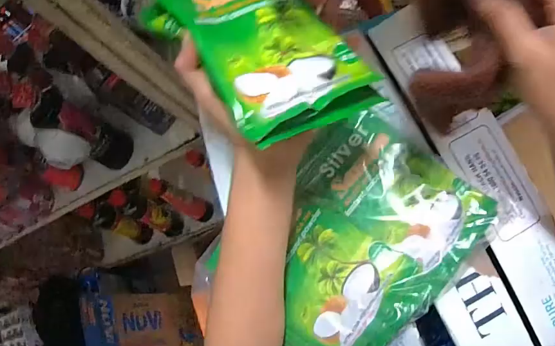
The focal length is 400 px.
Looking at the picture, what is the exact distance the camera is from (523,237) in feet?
0.972

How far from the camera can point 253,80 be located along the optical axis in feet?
0.750

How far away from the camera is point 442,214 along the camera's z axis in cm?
30.9

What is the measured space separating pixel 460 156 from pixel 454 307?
0.136 m

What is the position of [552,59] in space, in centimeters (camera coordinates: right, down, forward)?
(15.3, -6.3, 17.8)

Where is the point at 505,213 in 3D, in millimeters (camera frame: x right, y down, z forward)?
(196, 39, 306)

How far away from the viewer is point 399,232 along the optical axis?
31.3 cm

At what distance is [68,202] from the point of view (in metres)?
0.666

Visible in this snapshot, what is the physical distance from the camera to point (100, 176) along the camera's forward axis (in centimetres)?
64.3

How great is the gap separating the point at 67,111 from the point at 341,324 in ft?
1.614

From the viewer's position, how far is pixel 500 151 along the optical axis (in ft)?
1.050

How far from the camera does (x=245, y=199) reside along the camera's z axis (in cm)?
28.1

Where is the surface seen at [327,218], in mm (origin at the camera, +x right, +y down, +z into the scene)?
(41, 38, 327)

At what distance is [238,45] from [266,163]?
8.9cm

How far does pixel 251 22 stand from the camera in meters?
0.247
